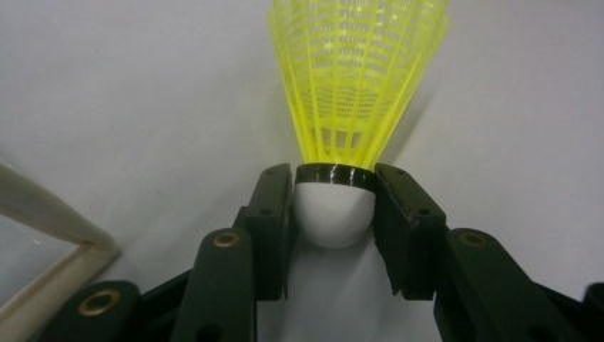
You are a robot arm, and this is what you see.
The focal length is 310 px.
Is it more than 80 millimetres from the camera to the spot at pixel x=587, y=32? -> Yes.
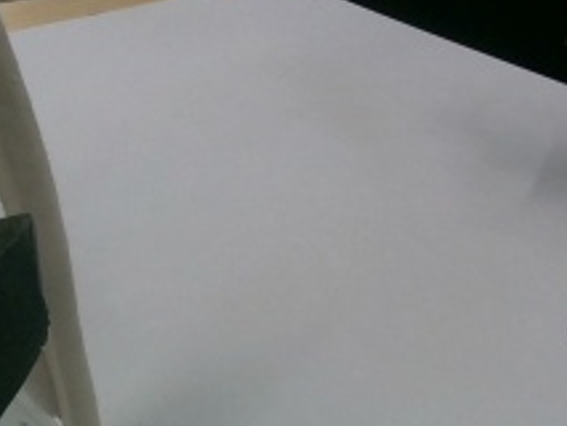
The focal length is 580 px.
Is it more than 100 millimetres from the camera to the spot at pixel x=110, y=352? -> Yes.
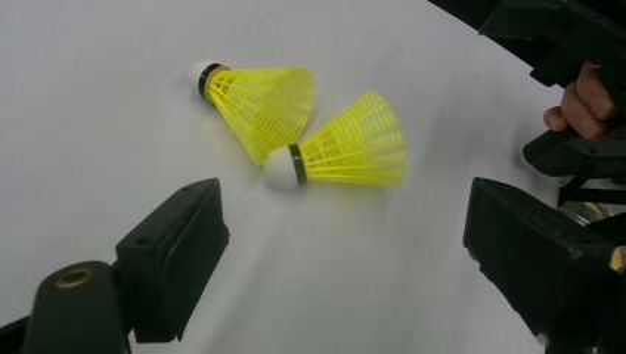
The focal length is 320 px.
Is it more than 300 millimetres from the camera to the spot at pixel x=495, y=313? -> No.
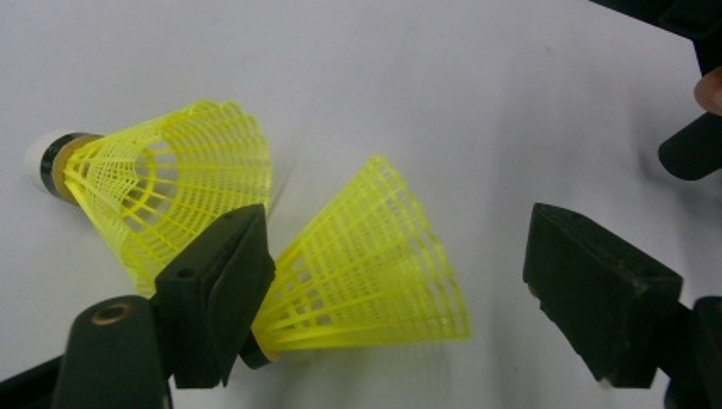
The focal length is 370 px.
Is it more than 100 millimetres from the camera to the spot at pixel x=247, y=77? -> Yes.
